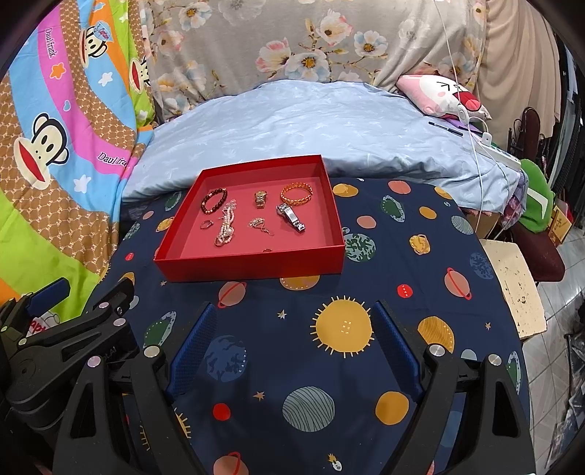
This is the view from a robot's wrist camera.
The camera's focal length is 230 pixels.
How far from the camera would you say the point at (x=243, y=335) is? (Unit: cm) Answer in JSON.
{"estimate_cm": 23.3}
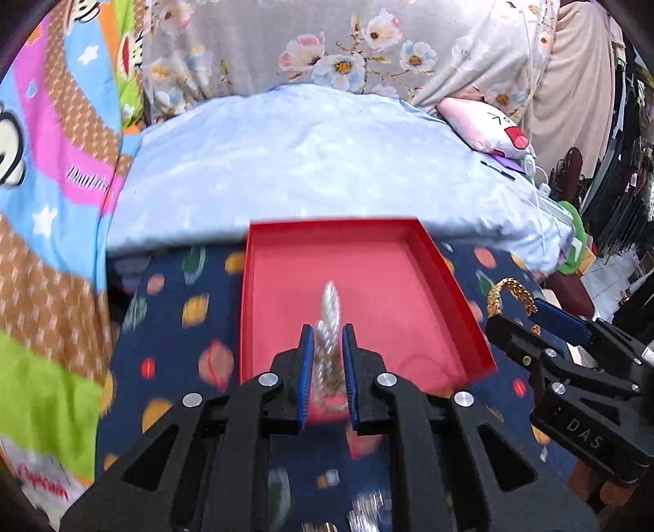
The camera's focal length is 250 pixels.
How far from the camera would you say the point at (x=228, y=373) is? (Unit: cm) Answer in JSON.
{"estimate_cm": 22.8}
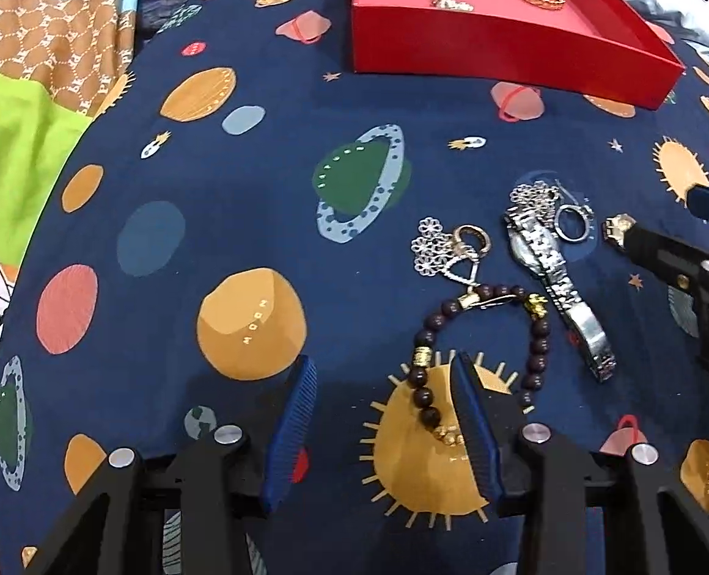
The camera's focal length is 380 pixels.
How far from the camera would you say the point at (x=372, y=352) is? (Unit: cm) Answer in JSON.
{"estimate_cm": 14.6}
